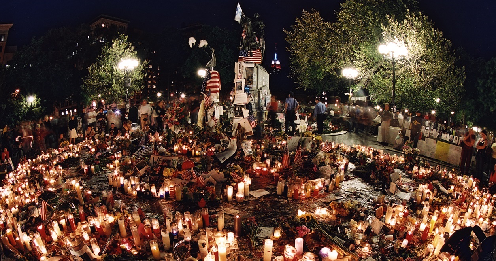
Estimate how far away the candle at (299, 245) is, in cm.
470.3
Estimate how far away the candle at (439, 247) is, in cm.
469.1
